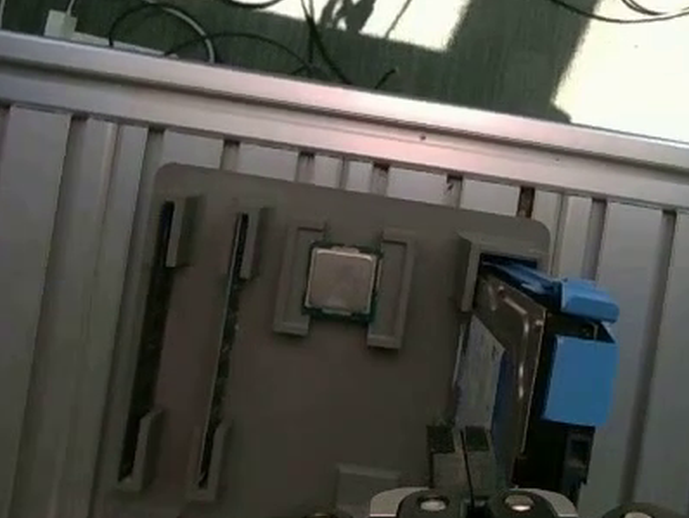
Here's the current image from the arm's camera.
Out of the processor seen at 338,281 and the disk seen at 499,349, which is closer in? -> The disk is closer.
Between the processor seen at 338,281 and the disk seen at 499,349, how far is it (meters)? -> Approximately 0.111 m.
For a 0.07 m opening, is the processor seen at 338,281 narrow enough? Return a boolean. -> true
